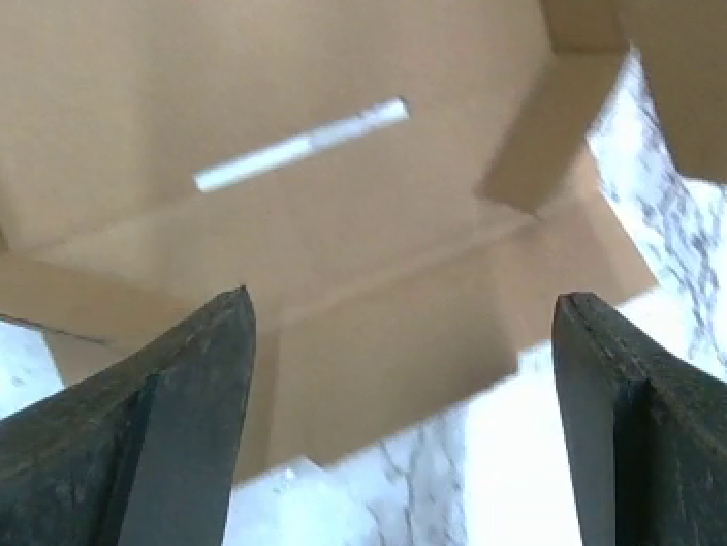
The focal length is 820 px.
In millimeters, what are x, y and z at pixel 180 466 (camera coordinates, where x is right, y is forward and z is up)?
(-23, 110, -25)

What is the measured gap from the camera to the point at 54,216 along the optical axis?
0.568 feet

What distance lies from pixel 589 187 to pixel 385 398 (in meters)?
0.073

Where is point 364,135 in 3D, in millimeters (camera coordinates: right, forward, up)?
(0, 183, 31)

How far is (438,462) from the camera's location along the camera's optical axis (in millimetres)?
199

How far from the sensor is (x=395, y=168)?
0.186 meters

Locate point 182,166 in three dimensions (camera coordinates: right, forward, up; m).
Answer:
(-0.038, 0.176, 0.023)

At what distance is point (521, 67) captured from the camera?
0.619ft

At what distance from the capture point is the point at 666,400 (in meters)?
0.091

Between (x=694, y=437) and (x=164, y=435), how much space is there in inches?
2.42

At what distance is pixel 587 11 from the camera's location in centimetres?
17.4

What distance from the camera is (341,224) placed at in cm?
18.5

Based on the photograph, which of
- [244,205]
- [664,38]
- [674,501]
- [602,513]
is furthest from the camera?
[244,205]

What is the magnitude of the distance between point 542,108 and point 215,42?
0.075 metres

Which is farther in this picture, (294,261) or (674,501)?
(294,261)

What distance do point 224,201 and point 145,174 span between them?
0.056ft

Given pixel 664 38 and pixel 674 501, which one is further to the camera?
pixel 664 38

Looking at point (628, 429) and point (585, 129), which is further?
point (585, 129)

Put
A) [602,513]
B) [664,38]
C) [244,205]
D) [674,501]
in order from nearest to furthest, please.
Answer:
[674,501], [602,513], [664,38], [244,205]

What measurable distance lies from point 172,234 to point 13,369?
42mm

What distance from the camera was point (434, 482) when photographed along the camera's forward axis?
0.654ft

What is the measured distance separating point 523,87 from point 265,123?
0.062 metres

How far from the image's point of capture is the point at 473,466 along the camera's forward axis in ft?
0.660
